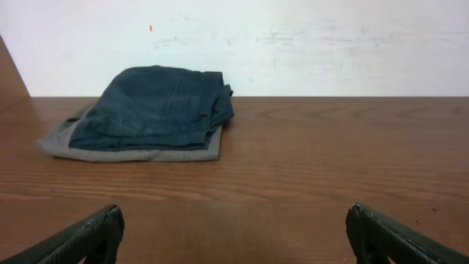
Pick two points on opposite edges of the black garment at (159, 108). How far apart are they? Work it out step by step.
Real span ~ 24.5 cm
Opposite edges: (93, 109), (232, 107)
Span in pixels = sqrt((232 - 93)**2 + (109 - 107)**2) = 139 px
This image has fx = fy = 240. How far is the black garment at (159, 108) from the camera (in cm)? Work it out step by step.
Distance = focal length * real span / span in pixels = 240 * 24.5 / 139 = 42.3 cm
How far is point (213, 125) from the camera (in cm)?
41.7
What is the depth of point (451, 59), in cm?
56.6
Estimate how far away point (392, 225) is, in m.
0.07
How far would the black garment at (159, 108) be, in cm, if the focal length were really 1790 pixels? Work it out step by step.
Distance = focal length * real span / span in pixels = 1790 * 24.5 / 139 = 315.5 cm
